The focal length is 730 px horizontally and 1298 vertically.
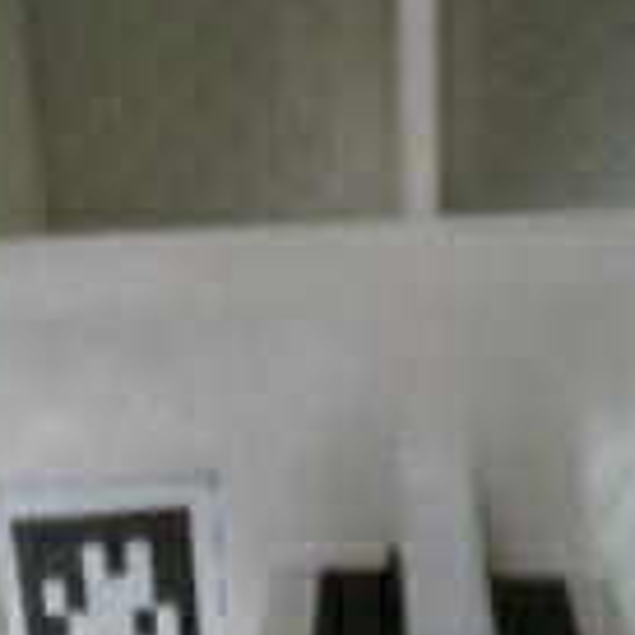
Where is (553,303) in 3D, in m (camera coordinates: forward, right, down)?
(0.067, 0.022, -0.001)

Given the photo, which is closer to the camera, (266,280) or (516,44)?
(266,280)

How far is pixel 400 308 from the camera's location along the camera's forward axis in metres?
0.068

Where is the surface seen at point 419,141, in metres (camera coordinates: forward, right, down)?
(0.074, 0.010, -0.010)

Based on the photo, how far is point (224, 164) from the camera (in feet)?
0.425

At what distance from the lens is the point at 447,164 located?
0.409ft

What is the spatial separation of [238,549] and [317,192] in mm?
60

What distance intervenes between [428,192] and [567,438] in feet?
0.064

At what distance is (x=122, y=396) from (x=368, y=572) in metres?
0.026

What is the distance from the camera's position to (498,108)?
122 mm

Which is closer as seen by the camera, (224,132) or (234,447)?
(234,447)

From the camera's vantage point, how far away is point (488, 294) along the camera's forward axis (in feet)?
0.222

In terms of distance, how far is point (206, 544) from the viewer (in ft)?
0.248

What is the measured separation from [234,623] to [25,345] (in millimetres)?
25

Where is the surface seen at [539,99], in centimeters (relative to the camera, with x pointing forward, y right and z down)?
(12.1, 3.8, -2.1)

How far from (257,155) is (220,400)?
0.061 metres

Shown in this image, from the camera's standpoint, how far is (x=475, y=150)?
0.124 metres

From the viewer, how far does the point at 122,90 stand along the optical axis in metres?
0.127

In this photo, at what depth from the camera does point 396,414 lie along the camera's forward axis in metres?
0.071

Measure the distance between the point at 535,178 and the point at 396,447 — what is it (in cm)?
6.4

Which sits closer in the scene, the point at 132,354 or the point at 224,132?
the point at 132,354
